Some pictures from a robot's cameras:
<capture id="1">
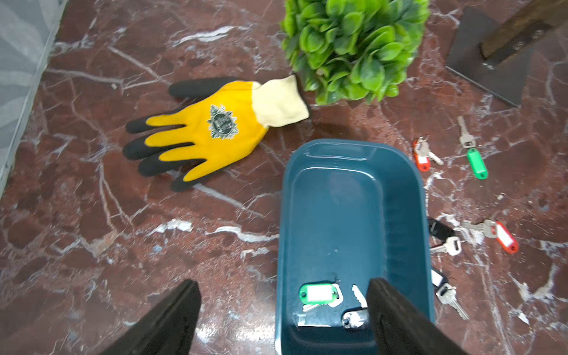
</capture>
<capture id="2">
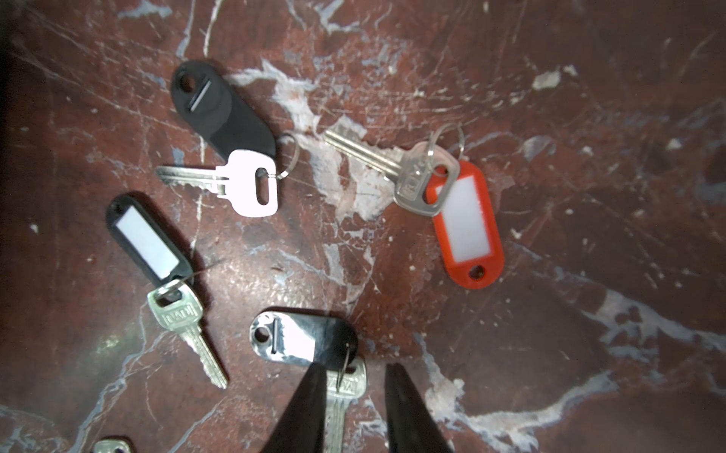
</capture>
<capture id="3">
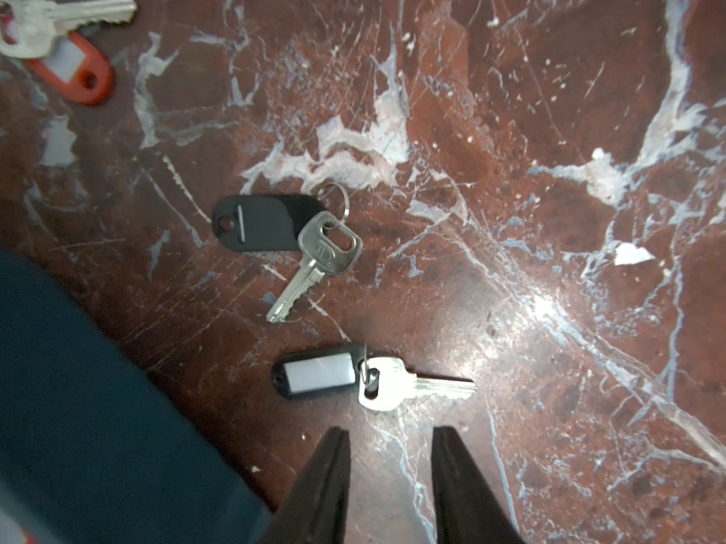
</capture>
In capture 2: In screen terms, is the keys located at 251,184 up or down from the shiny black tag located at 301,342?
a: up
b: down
a
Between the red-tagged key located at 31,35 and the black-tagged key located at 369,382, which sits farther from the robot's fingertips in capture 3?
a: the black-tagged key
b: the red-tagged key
b
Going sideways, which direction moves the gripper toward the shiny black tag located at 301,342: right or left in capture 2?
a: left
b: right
a
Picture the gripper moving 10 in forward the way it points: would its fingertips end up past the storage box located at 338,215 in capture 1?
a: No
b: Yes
b
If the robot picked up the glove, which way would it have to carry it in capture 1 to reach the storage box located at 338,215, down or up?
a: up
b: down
b
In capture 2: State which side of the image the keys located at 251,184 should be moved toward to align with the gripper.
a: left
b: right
b
